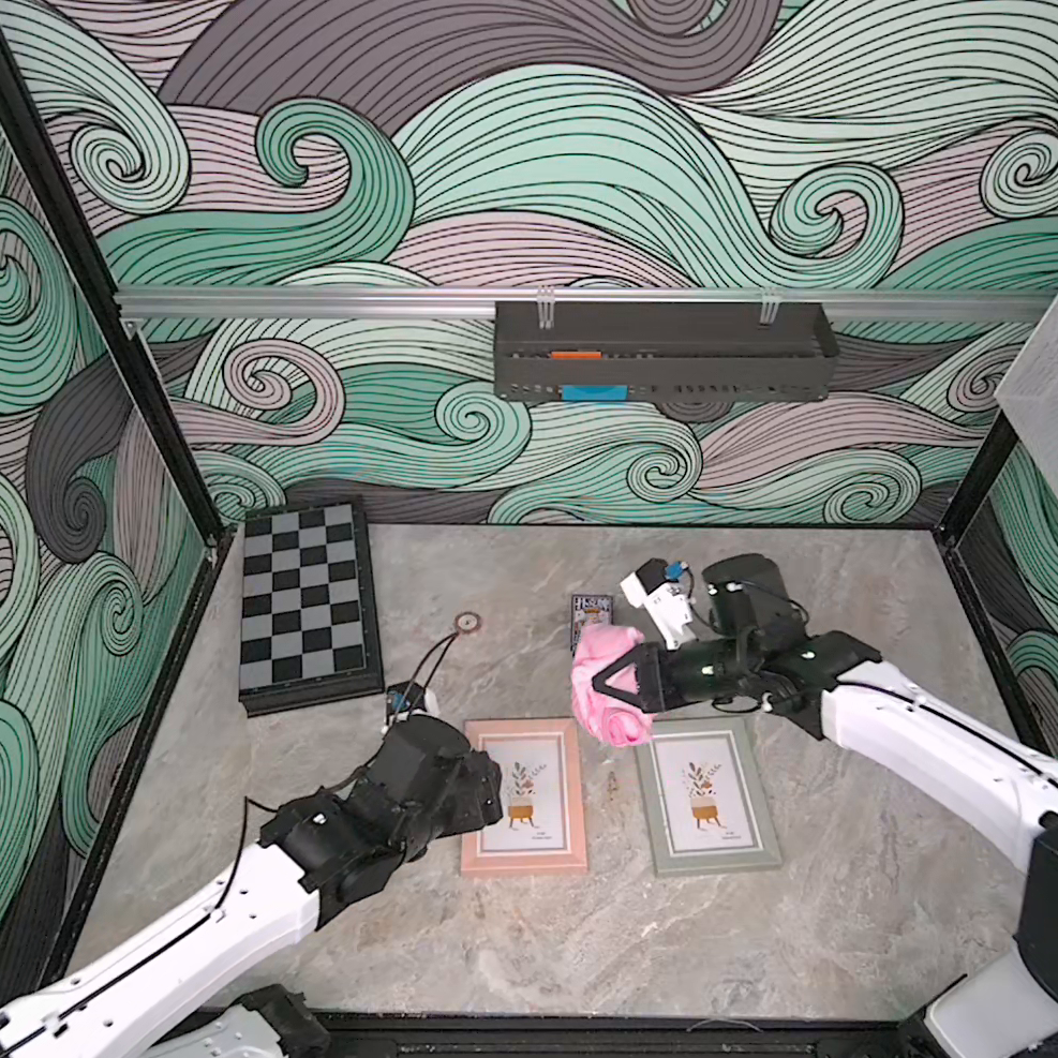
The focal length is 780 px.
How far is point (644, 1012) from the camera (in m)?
0.801
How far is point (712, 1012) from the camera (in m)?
0.796
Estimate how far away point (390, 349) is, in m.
1.049
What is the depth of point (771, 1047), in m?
0.779
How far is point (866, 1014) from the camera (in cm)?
79.6
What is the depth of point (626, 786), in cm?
95.6
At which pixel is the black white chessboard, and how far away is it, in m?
(309, 624), 1.066 m
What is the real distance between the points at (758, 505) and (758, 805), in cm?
51.4
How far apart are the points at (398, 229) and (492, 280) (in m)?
0.125
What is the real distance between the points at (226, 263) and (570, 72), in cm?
46.2
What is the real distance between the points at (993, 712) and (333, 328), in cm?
100.3
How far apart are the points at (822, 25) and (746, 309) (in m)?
0.285
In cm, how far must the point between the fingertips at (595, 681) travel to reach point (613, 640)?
5.3
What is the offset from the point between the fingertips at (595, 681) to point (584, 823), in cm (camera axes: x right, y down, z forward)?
-0.7, 17.6, 8.6
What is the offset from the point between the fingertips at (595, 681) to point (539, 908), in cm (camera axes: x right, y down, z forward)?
-5.9, 25.6, 4.2
